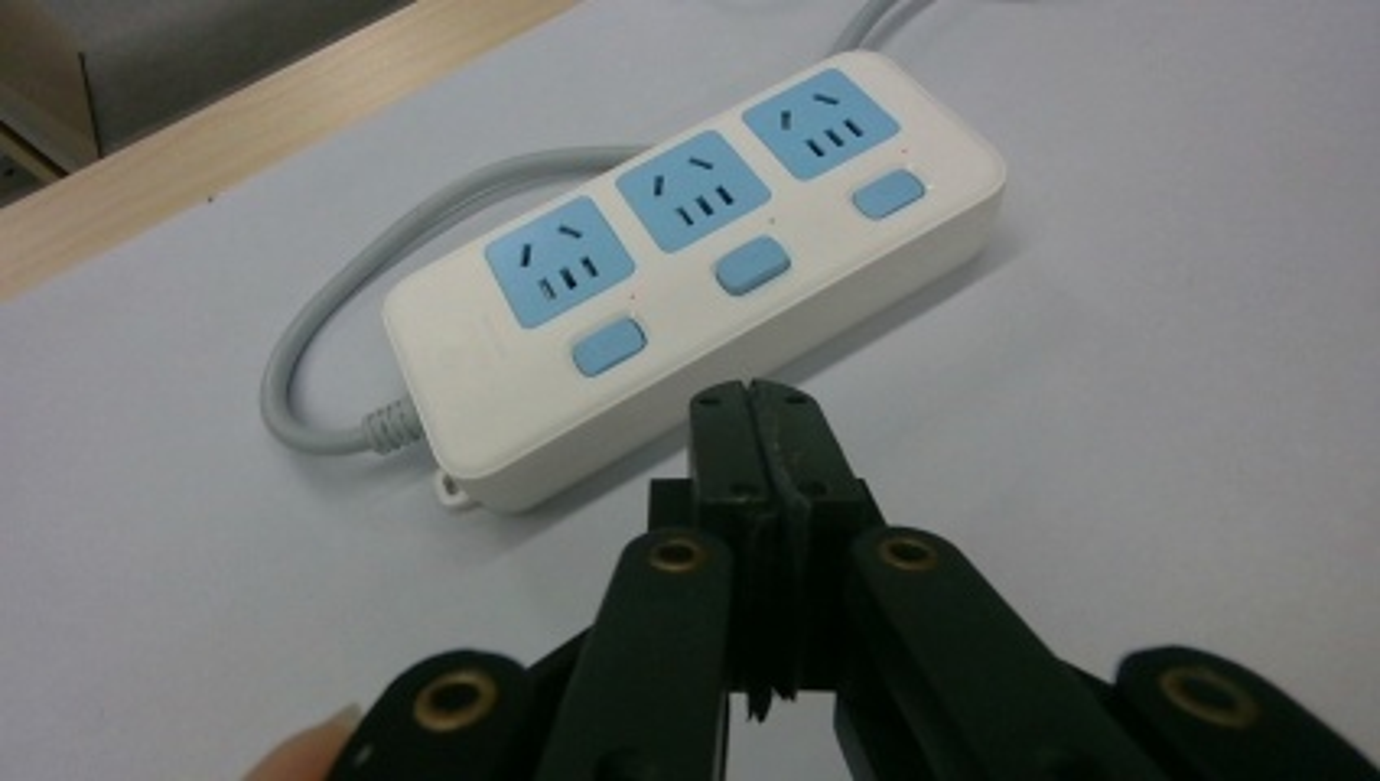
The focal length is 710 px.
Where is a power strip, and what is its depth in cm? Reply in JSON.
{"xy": [646, 294], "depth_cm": 18.4}
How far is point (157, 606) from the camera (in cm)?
19.6
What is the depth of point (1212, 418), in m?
0.178
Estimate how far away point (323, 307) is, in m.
0.235
